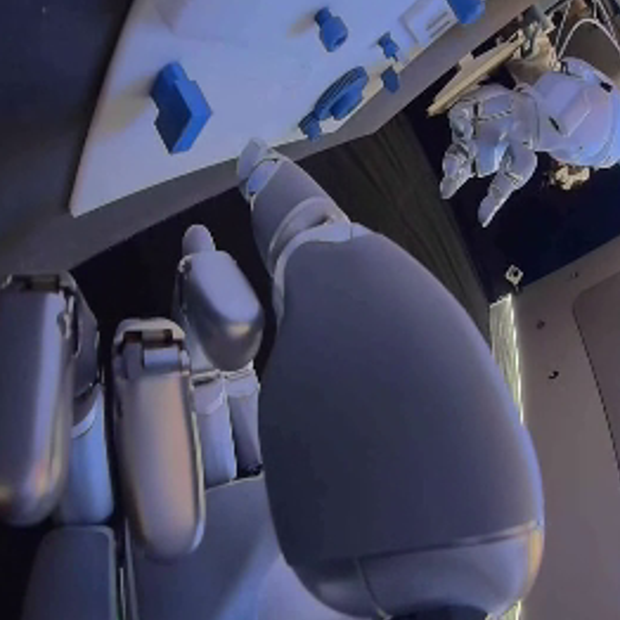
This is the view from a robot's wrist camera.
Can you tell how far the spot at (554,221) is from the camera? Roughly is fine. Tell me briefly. Estimated at 2.44 m.
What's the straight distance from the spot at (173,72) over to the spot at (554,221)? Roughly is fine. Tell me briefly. Just about 3.35 m.
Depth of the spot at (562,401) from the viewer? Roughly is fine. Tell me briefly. Maybe 1.67 m.
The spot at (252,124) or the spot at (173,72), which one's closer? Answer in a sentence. That's the spot at (173,72).
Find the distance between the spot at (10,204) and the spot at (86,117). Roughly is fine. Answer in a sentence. It comes to 0.05 m.
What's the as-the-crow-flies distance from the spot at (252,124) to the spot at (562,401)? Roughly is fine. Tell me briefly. Close to 2.28 m.
